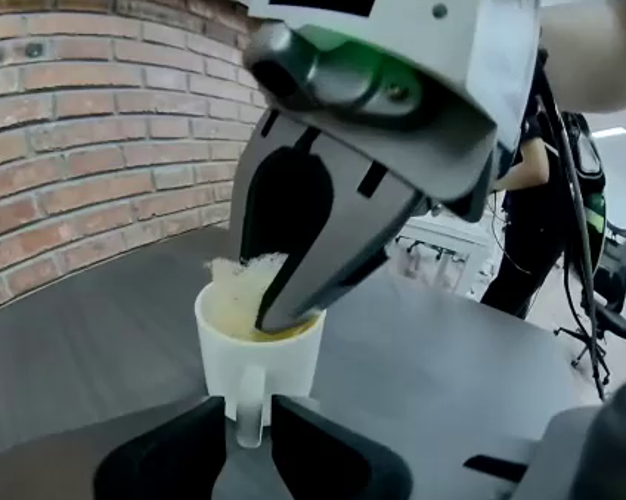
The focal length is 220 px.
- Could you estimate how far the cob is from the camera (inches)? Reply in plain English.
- The camera can't see the cob from here.
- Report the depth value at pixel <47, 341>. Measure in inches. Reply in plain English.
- The estimated depth of pixel <47, 341> from the camera is 5.4 in.
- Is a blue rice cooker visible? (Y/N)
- N.
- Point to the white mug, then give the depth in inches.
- <278, 359>, 3.9 in
